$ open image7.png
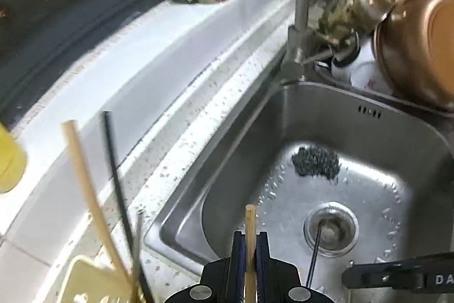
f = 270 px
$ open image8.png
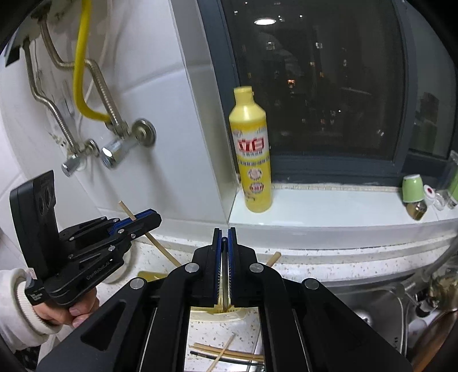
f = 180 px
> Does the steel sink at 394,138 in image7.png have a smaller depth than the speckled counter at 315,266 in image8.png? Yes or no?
No.
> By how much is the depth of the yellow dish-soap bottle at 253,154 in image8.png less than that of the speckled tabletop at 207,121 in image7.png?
14.4 cm.
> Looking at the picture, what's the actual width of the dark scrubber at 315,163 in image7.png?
6.7 cm.
